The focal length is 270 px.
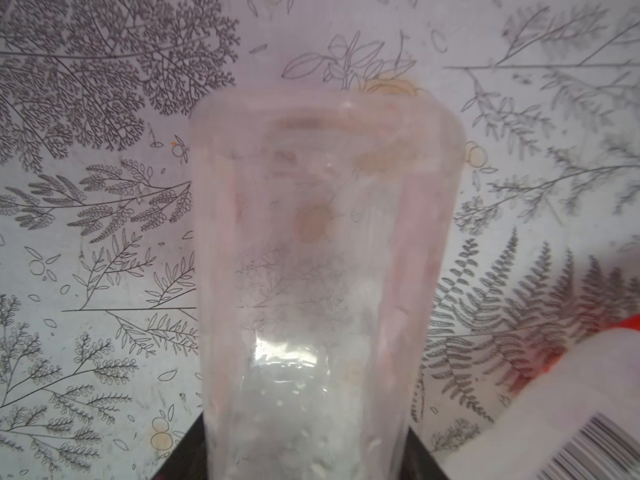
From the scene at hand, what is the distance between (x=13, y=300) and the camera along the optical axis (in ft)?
0.44

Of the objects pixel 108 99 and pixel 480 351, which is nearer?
pixel 108 99

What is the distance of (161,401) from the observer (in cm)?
14.3

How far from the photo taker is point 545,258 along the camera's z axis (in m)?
0.15

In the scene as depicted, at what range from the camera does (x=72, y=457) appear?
0.14 metres

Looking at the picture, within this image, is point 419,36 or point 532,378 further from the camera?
point 532,378

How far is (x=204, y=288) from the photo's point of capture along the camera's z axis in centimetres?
13.8

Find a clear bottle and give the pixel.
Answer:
[323, 271]

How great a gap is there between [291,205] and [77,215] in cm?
11.2

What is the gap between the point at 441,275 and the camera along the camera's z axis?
144 millimetres

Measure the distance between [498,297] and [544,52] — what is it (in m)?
0.11

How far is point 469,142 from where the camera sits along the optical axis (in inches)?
5.43

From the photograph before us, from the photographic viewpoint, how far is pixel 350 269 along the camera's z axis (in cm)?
14.0

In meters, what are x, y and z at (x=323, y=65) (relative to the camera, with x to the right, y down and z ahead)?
(0.001, -0.078, 0.131)

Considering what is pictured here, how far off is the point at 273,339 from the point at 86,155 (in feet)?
0.43

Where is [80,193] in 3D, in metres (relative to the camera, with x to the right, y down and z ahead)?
(-0.123, -0.022, 0.131)

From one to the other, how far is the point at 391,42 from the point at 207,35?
8.7 centimetres
